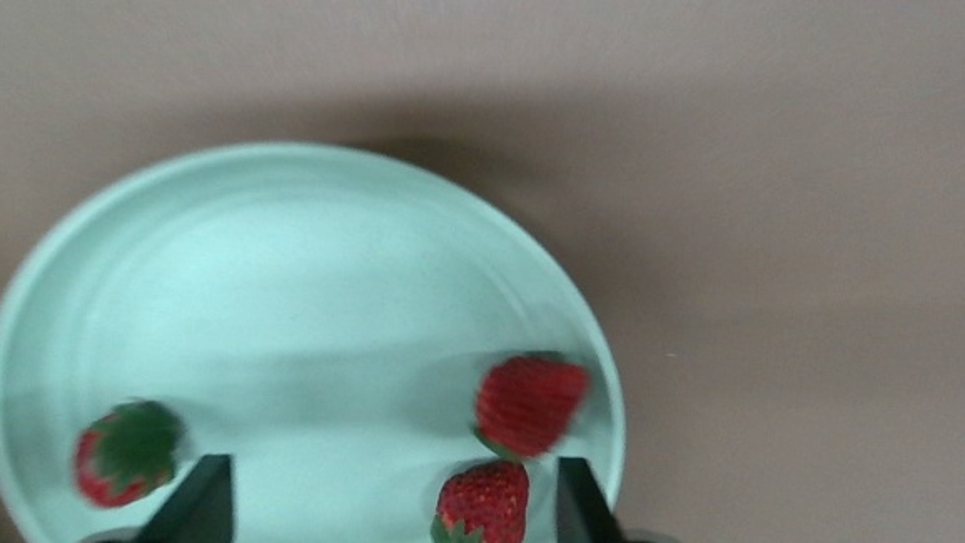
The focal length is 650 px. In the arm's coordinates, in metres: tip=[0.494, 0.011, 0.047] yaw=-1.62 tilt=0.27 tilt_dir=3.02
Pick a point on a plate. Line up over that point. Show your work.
Plate: at (281, 261)
Going straight down, the gripper lands at: (407, 364)
Error right in the image ≈ -0.039 m
Error up in the image ≈ 0.037 m
Image right, in the arm's axes = (cos(yaw), sin(yaw)) = (cos(-1.62), sin(-1.62)) = (-0.049, -0.999)
Image up, in the arm's axes = (-sin(yaw), cos(yaw)) = (0.999, -0.049)
Move = error right × image right + error up × image up = -0.039 × (-0.049, -0.999) + 0.037 × (0.999, -0.049) = (0.039, 0.037) m
Target = tip + move = (0.494, 0.011) + (0.039, 0.037) = (0.533, 0.048) m
Distance to move = √(0.039² + 0.037²) = 0.054 m
Lined up before moving (within 0.02 m)? 0.054 ≥ 0.02, so no
